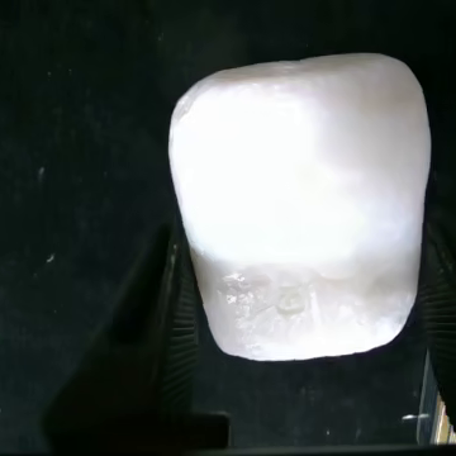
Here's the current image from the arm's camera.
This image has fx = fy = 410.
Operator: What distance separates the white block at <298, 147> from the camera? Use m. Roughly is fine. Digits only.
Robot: 0.09
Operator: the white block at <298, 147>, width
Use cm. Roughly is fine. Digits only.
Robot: 6
